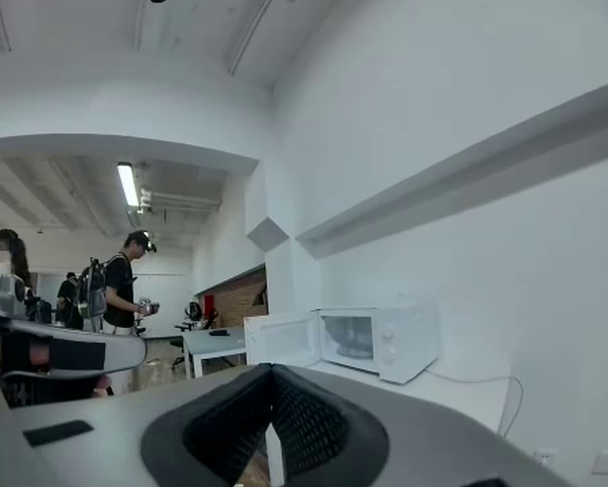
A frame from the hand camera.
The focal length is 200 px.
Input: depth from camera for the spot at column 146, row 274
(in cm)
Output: 461.3 cm
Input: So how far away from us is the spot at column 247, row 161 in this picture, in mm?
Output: 1529 mm
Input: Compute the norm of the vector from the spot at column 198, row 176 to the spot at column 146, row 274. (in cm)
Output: 370.2 cm
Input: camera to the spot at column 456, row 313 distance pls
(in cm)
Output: 69.6 cm
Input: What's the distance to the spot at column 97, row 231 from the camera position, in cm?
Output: 378.5 cm
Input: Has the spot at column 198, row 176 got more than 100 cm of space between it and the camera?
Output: yes
